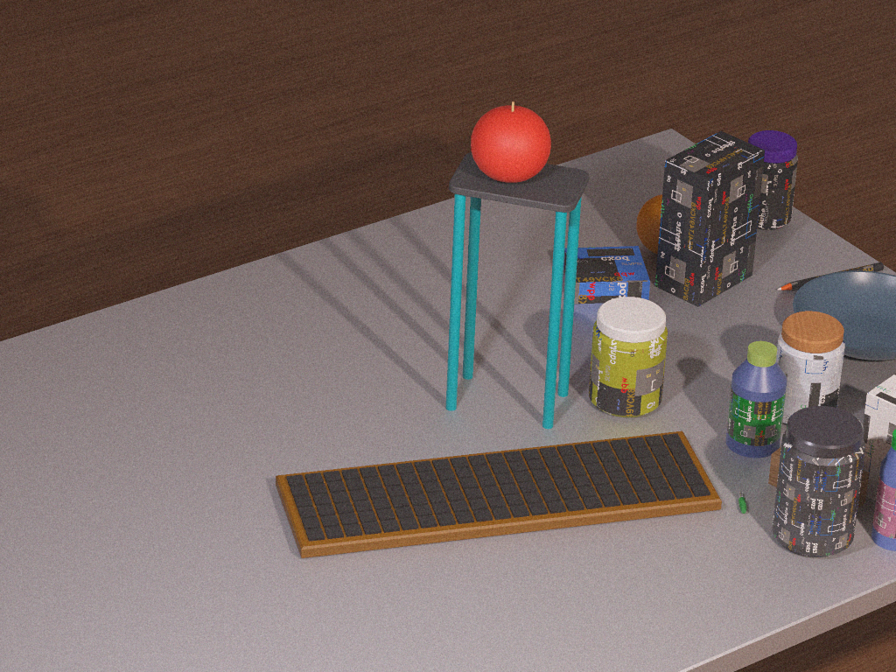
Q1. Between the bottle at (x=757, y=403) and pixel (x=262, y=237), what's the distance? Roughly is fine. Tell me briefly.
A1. roughly 6 ft

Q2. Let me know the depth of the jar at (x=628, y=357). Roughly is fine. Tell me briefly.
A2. Somewhere near 11 ft.

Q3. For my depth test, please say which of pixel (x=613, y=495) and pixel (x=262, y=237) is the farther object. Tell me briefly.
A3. That's pixel (x=262, y=237).

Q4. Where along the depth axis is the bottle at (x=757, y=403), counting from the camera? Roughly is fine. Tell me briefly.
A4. The bottle at (x=757, y=403) sits about 11 ft away.

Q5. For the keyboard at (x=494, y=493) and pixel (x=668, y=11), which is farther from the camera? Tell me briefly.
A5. Pixel (x=668, y=11).

